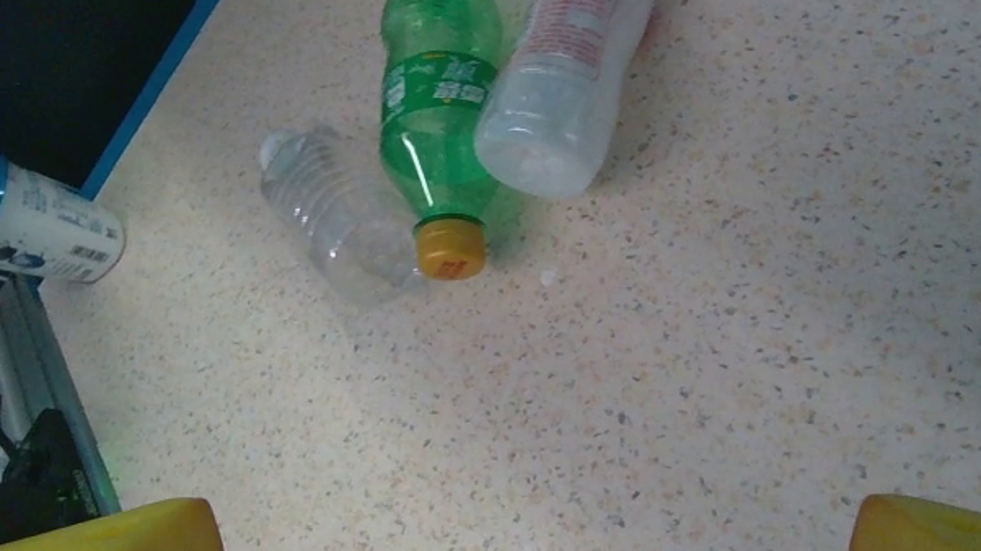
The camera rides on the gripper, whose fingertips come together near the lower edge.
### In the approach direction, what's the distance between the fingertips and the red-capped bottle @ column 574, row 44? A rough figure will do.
19 cm

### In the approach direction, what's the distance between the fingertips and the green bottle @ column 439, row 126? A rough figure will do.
21 cm

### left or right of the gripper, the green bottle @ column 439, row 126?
left

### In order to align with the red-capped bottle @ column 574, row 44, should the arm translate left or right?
right

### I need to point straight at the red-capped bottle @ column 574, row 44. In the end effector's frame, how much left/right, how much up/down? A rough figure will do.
2 cm to the right, 5 cm up

